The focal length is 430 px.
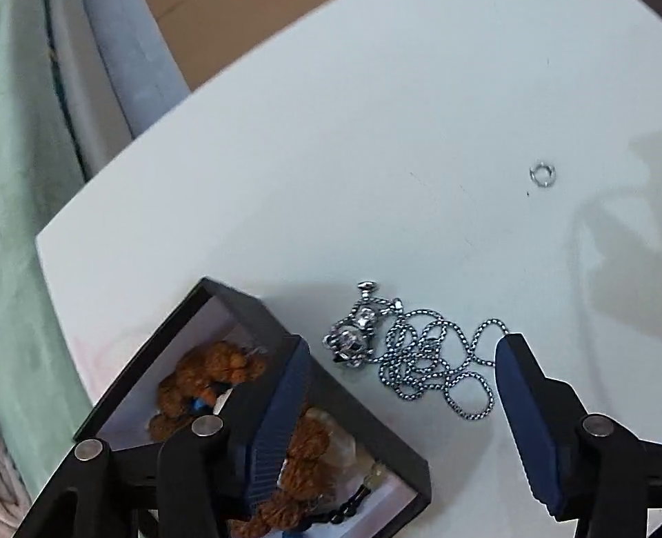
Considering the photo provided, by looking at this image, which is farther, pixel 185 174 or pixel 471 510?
pixel 185 174

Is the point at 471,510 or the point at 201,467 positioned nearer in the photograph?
the point at 201,467

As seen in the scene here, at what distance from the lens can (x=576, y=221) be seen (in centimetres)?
18.6

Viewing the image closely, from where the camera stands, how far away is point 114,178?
250 mm

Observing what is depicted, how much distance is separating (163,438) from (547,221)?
21.6cm

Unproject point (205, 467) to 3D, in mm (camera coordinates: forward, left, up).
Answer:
(69, 24, -36)

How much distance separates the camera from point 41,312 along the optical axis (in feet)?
0.83

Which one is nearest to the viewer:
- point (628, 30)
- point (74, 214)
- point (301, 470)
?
point (301, 470)

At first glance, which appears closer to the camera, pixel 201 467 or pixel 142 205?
pixel 201 467

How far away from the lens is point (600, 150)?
7.39 inches

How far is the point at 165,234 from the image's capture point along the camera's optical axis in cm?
23.3

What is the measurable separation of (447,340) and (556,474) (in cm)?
12.8

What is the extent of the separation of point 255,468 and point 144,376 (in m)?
0.12

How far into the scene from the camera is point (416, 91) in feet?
0.71

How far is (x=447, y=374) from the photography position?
0.617 ft

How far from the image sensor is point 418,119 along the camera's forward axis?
0.21m

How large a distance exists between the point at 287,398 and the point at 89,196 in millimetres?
230

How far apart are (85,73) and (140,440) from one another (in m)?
0.68

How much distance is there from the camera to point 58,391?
0.24 meters

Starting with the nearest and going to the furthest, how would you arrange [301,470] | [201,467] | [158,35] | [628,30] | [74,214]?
[201,467] < [301,470] < [628,30] < [74,214] < [158,35]

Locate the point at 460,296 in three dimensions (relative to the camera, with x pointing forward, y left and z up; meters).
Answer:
(0.193, -0.061, -0.013)

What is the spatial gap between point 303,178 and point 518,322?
131mm

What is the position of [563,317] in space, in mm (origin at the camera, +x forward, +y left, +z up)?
(180, -109, -25)
